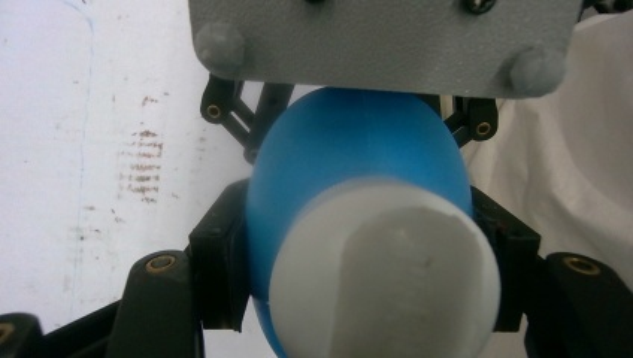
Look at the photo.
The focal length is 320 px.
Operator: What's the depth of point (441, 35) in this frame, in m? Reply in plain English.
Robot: The estimated depth of point (441, 35) from the camera is 0.060 meters.
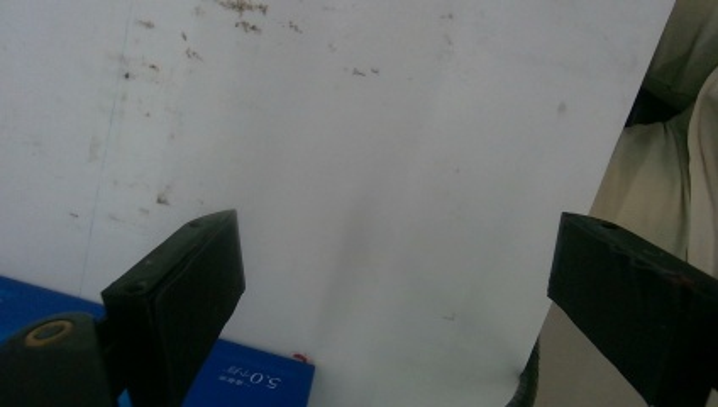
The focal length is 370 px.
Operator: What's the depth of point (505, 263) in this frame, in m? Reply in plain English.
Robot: The estimated depth of point (505, 263) from the camera is 0.232 meters.
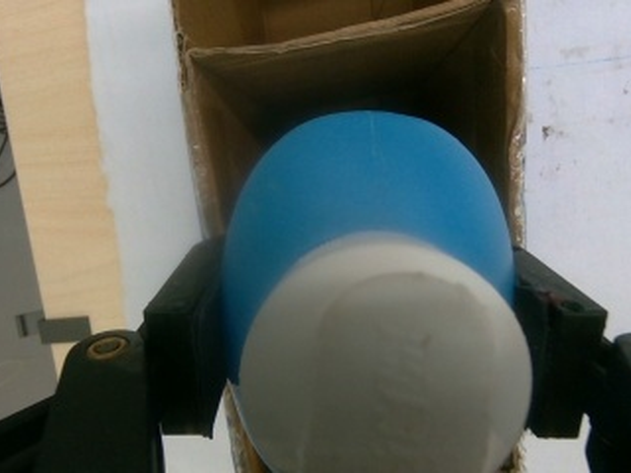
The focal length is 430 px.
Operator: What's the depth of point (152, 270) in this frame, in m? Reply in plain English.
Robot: The estimated depth of point (152, 270) from the camera is 0.324 meters.
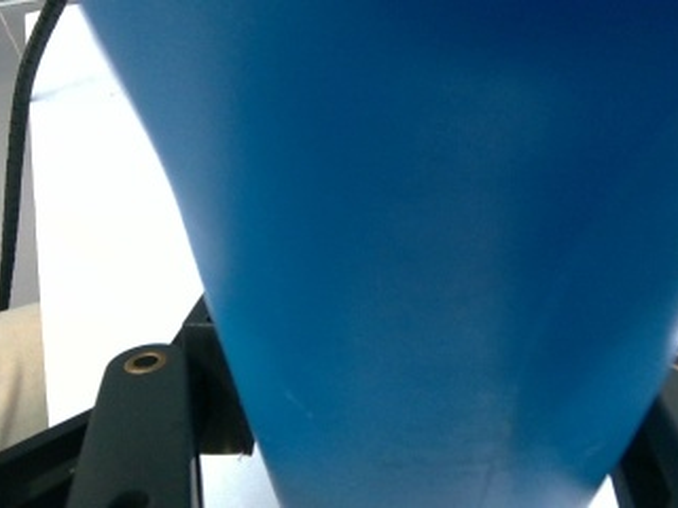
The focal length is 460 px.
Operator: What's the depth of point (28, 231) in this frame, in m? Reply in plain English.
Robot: The estimated depth of point (28, 231) from the camera is 1.198 meters.
